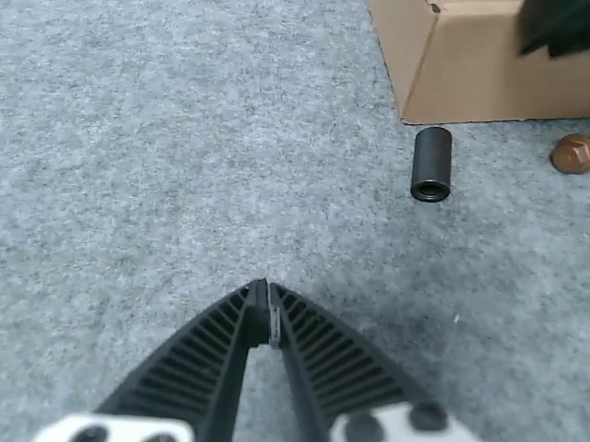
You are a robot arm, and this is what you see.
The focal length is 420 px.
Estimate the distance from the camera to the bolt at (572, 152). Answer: 20.6 cm.
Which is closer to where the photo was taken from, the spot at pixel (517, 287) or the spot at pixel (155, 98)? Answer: The spot at pixel (517, 287).
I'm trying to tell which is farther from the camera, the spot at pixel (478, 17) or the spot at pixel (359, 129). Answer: The spot at pixel (359, 129).
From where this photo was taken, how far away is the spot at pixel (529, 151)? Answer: 22.4 cm.
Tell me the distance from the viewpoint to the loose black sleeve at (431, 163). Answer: 20.0 cm.
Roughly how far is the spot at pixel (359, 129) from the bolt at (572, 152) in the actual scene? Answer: 10.5 cm.
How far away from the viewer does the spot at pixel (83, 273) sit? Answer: 18.6 cm.
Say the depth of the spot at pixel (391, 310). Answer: 18.0 cm.
